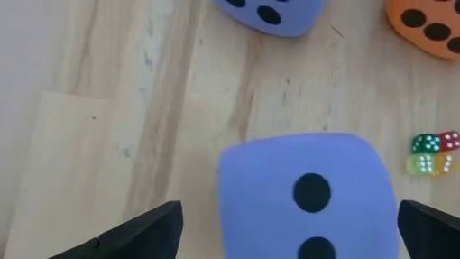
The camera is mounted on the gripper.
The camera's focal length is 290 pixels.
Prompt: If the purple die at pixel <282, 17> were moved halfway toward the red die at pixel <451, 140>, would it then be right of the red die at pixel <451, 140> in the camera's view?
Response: No.

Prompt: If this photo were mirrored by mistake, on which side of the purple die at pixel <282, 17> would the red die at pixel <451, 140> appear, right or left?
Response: Left.

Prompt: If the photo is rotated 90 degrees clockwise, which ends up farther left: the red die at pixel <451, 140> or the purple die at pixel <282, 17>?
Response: The red die.

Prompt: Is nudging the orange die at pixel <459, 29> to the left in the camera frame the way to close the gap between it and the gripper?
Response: Yes.

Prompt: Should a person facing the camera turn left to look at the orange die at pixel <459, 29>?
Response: Yes.

